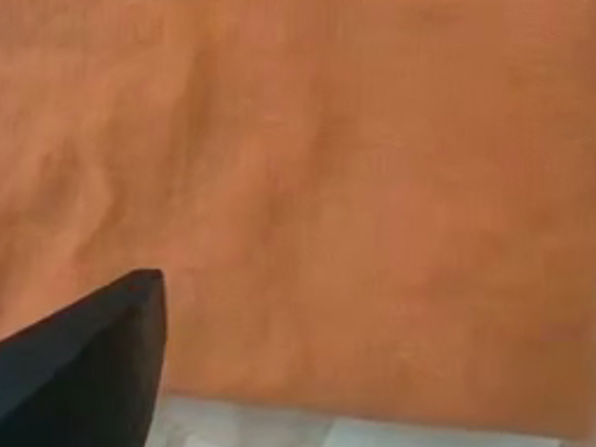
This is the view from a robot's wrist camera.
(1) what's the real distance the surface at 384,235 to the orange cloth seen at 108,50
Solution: 2.5 inches
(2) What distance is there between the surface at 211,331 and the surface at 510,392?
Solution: 2.2 inches
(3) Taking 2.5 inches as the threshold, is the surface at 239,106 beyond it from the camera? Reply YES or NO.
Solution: YES
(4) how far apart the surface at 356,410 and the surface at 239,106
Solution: 2.4 inches
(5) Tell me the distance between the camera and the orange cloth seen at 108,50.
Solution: 5.7 inches
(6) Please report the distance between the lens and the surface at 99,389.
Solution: 3.3 inches
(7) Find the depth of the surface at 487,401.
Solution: 5.6 inches
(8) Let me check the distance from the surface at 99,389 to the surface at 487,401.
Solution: 3.2 inches
